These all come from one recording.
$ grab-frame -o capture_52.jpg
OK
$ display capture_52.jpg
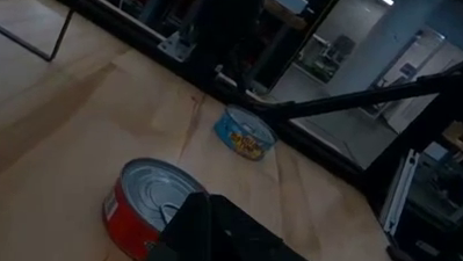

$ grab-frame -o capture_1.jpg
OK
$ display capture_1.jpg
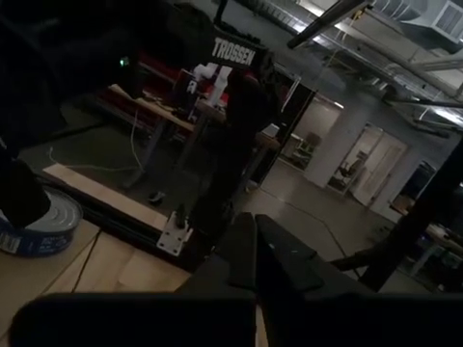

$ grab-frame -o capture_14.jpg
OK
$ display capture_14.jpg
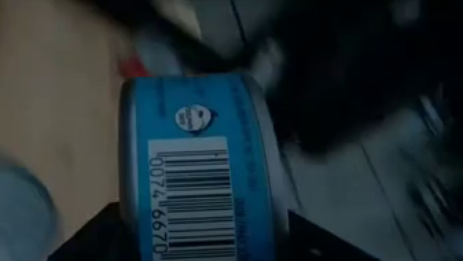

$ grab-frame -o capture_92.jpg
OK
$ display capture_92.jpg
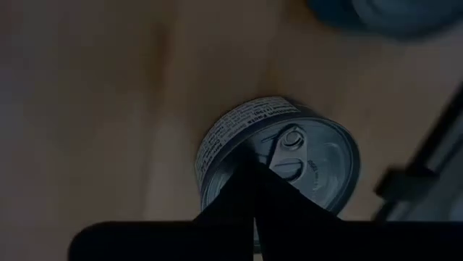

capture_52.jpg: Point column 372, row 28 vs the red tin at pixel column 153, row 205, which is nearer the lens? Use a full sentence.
Of point column 372, row 28 and the red tin at pixel column 153, row 205, the shallower in depth is the red tin at pixel column 153, row 205.

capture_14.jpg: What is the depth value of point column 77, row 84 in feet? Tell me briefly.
Point column 77, row 84 is at a depth of 1.4 ft.

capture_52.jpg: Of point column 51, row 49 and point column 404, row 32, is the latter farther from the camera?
Yes.

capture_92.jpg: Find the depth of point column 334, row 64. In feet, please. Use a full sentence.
From where the picture was taken, point column 334, row 64 is about 0.4 ft away.

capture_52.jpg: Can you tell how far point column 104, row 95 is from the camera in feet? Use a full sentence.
The camera sees point column 104, row 95 at a depth of 1.4 ft.

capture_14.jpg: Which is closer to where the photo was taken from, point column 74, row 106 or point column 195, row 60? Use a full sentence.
Of point column 74, row 106 and point column 195, row 60, nearest the camera position is point column 74, row 106.

